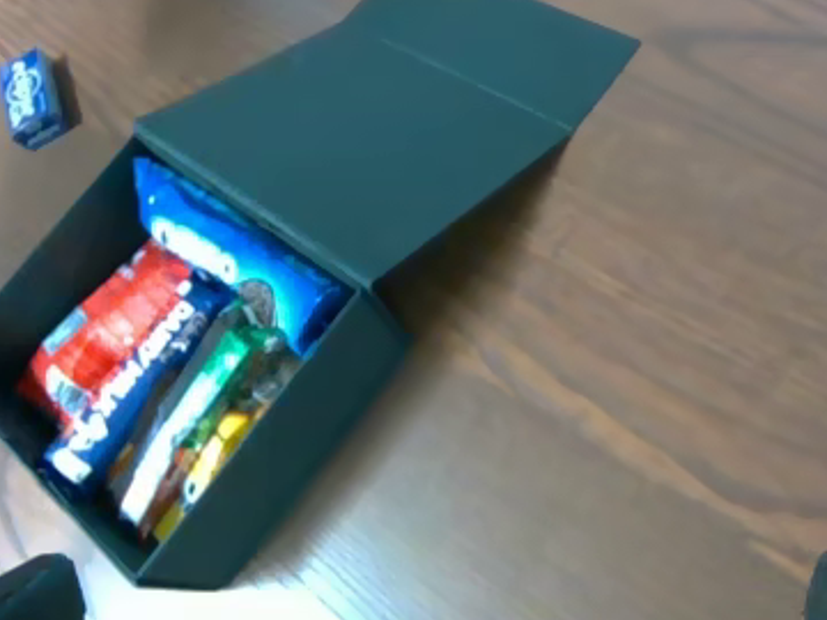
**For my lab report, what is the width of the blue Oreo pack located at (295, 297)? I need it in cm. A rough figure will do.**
4 centimetres

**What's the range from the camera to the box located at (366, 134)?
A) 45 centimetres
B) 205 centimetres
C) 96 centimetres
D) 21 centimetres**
A

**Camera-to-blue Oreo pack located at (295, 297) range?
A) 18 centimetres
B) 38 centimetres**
B

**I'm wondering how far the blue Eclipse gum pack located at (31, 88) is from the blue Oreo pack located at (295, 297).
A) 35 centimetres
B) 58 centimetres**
A

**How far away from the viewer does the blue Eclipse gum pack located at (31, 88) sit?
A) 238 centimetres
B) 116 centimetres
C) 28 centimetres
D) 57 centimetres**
D

